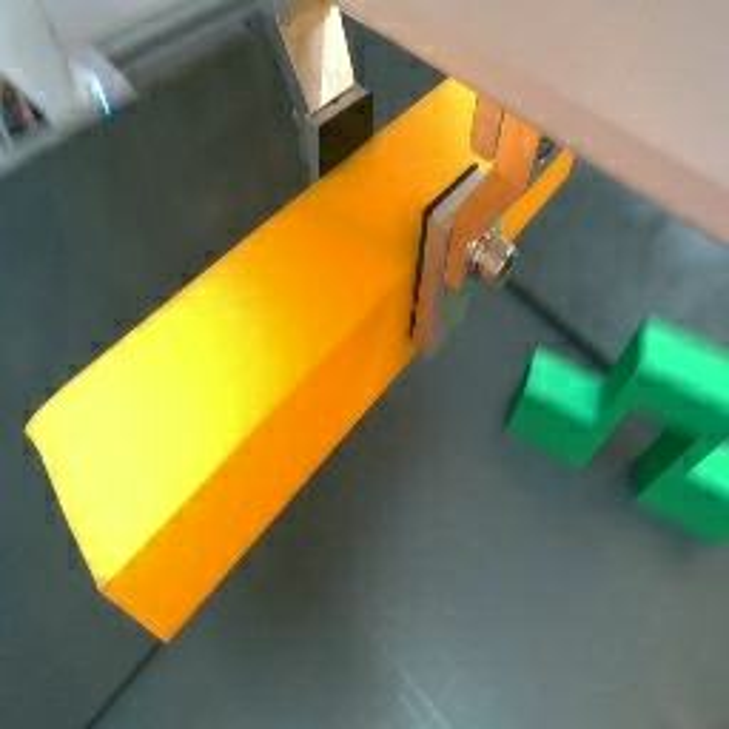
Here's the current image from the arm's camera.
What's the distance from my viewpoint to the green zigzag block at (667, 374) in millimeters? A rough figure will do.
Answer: Looks like 258 mm.
